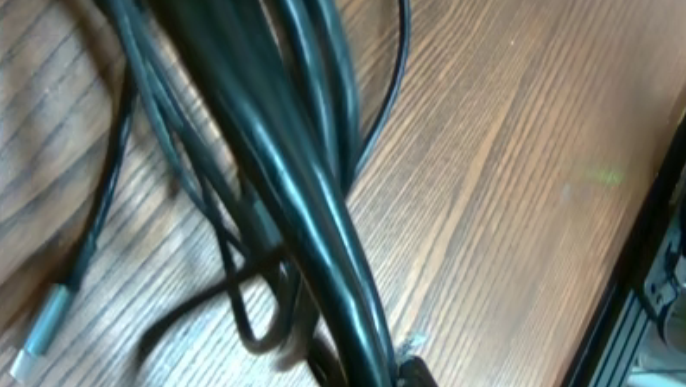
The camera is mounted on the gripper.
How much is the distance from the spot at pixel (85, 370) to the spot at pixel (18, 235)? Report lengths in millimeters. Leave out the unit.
52

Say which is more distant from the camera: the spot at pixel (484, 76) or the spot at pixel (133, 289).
spot at pixel (484, 76)

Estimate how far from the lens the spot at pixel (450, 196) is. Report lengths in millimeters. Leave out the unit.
301

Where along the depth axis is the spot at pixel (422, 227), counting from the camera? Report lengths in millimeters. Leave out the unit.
291

